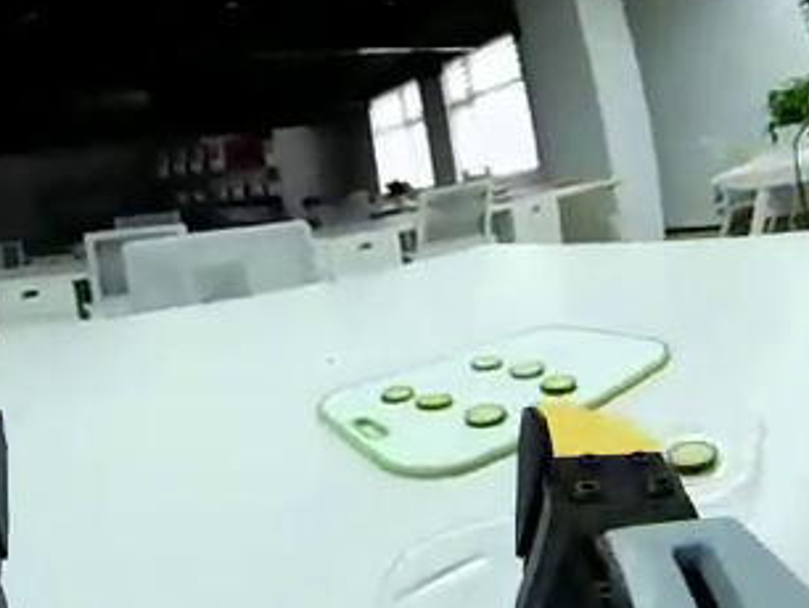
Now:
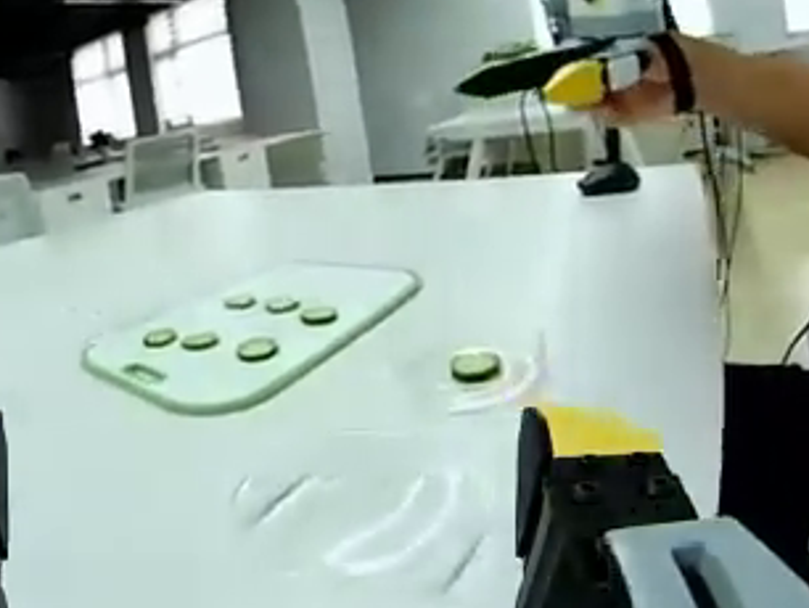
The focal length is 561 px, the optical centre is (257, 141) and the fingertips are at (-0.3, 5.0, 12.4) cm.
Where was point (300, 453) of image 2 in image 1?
[483, 529]
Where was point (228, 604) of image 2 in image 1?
out of view
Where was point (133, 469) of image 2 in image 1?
[321, 520]
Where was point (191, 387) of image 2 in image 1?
[409, 447]
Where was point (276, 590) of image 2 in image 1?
out of view
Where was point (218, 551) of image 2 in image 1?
out of view
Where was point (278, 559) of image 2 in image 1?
out of view
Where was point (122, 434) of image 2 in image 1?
[325, 488]
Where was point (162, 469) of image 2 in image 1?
[348, 524]
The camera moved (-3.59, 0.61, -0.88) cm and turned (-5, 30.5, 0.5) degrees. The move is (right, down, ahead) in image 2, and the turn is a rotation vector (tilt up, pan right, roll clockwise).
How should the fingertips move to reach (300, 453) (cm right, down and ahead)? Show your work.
Match in image 1: (483, 529)
Lens distortion: too large to triangulate
Estimated depth ≈ 26.9 cm
Right of the camera ≈ 2.3 cm
Down from the camera ≈ 16.9 cm
Offset = (right, down, depth) - fingertips = (2.3, 16.9, 26.9) - (-0.3, 5.0, 12.4) = (2.6, 11.9, 14.5) cm
If I closed now, would that point be between the fingertips? no
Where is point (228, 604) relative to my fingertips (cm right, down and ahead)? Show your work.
Match in image 1: out of view, so can't triangulate
Estimated depth ≈ 16.2 cm
Right of the camera ≈ -1.1 cm
Down from the camera ≈ 17.9 cm
Offset = (right, down, depth) - fingertips = (-1.1, 17.9, 16.2) - (-0.3, 5.0, 12.4) = (-0.8, 12.9, 3.8) cm
If I closed now, would that point be between the fingertips? no
